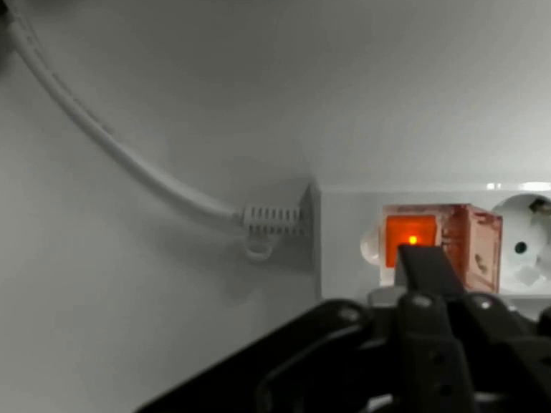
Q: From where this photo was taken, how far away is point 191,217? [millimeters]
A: Around 249 mm
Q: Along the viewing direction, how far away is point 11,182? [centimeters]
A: Around 25.0 cm
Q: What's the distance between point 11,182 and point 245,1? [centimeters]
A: Around 13.3 cm
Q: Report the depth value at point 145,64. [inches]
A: Around 9.4 in
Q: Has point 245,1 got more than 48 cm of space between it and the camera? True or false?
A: False
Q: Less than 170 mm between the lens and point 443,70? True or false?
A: False
